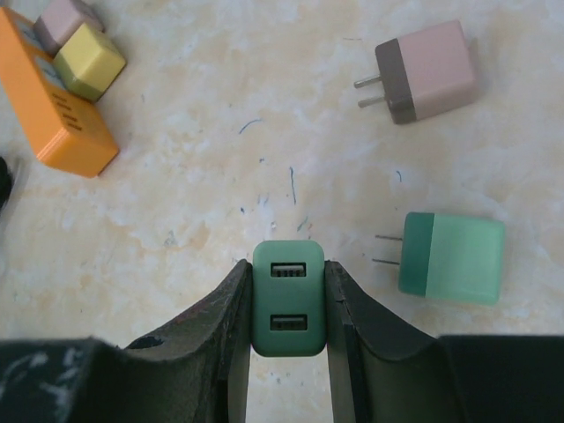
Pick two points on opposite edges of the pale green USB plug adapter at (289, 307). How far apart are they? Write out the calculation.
Actual size ≈ 3.9 cm
Edges: (289, 241), (289, 356)
Size in pixels = 356 - 241 = 115 px
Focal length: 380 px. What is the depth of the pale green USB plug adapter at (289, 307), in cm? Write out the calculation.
Distance = focal length · actual size / size in pixels = 380 · 3.9 / 115 = 12.9 cm
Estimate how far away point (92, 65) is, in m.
0.293
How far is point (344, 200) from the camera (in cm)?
23.0
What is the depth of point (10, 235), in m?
0.340
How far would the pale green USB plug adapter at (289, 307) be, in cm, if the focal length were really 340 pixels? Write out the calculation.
Distance = focal length · actual size / size in pixels = 340 · 3.9 / 115 = 11.5 cm
